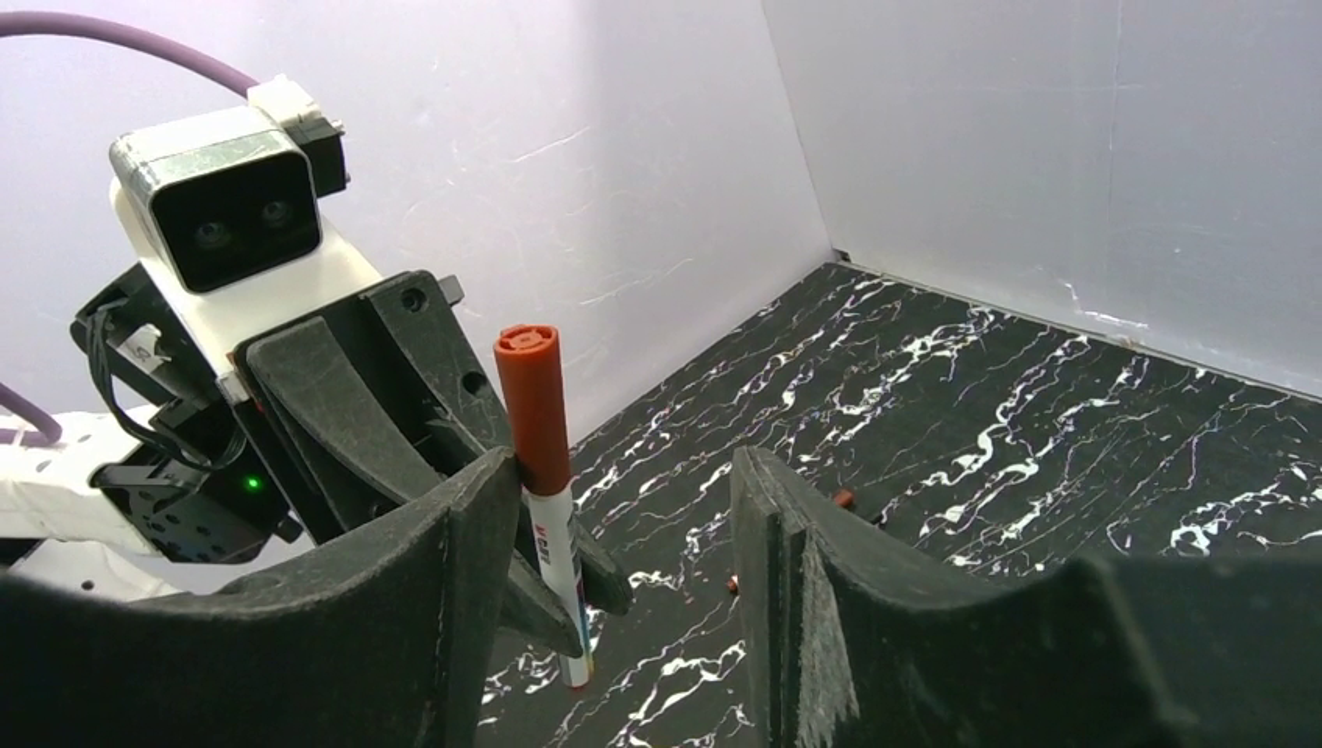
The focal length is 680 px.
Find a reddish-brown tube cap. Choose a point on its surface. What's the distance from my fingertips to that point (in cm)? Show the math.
Where the fingertips would meet: at (624, 459), depth ≈ 14.9 cm
Reddish-brown tube cap: at (530, 342), depth ≈ 12.6 cm
Forward = object depth - fingertip depth = 12.6 - 14.9 = -2.3 cm
Right of the fingertips ≈ -1.6 cm
Down from the fingertips ≈ -2.4 cm
Total distance = √(forward² + right² + down²) = √((-2.3)² + (-1.6)² + (-2.4)²) = 3.7 cm
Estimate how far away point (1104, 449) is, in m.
0.565
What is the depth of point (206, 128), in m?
0.185
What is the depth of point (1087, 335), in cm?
67.5
